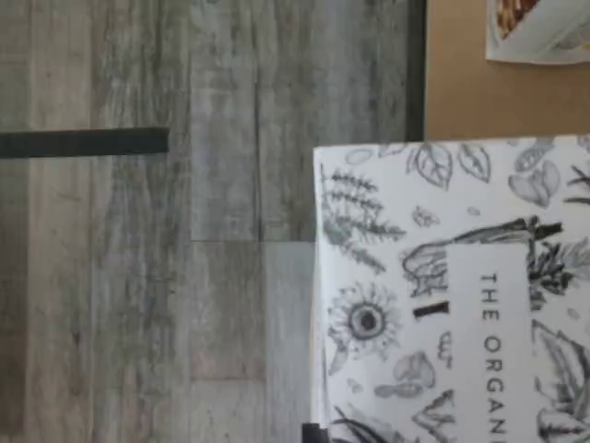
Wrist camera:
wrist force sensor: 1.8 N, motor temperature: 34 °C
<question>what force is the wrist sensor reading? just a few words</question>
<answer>1.8 newtons</answer>
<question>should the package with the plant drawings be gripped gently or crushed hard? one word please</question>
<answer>gently</answer>
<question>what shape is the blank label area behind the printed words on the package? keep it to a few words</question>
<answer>a plain rectangle</answer>
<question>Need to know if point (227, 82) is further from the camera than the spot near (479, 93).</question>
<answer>Yes.</answer>
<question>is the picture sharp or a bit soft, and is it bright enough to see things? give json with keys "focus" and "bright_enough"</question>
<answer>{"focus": "a bit soft", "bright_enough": true}</answer>
